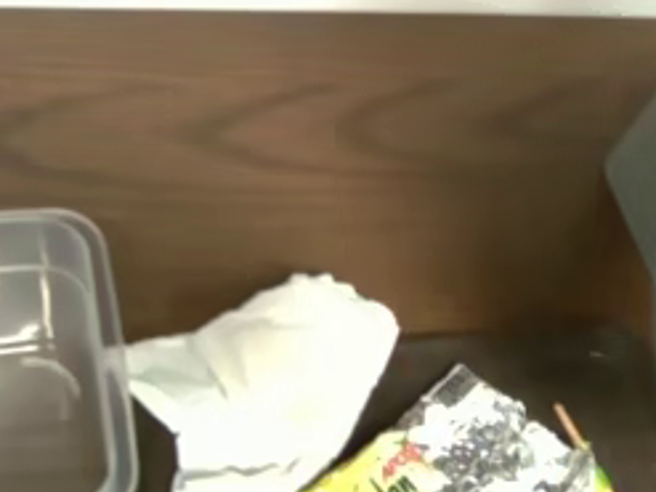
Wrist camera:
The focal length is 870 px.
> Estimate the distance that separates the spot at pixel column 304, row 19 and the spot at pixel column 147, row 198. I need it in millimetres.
My estimate is 180 mm.
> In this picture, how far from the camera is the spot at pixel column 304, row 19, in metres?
0.61 m or so.
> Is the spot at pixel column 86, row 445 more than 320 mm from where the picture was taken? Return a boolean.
true
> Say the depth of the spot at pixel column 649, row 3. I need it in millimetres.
The camera is 665 mm from the spot at pixel column 649, row 3.
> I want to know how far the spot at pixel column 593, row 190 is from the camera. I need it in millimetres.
Looks like 566 mm.
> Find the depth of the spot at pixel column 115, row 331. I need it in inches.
Somewhere near 14 in.
